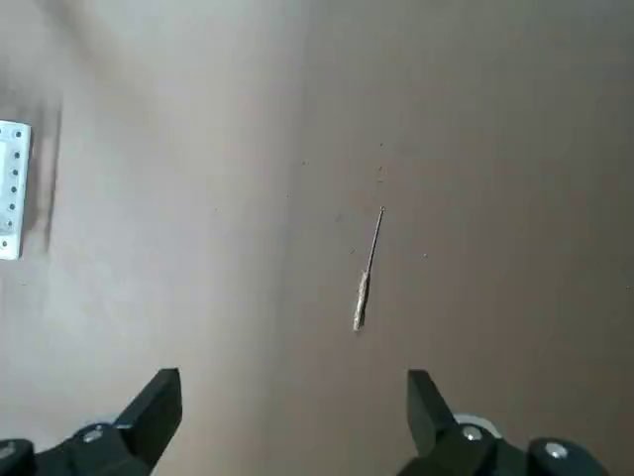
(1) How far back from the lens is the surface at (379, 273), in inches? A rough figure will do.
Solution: Maybe 24 inches.
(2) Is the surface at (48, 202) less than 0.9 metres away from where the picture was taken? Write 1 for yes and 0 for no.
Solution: 1
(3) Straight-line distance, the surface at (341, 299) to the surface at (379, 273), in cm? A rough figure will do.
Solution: roughly 7 centimetres
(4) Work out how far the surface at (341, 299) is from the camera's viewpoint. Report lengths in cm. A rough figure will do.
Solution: It's 60 centimetres away.
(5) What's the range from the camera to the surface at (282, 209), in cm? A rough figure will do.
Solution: It's roughly 60 centimetres from the lens.
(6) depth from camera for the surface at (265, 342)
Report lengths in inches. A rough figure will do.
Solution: It's about 24 inches away.
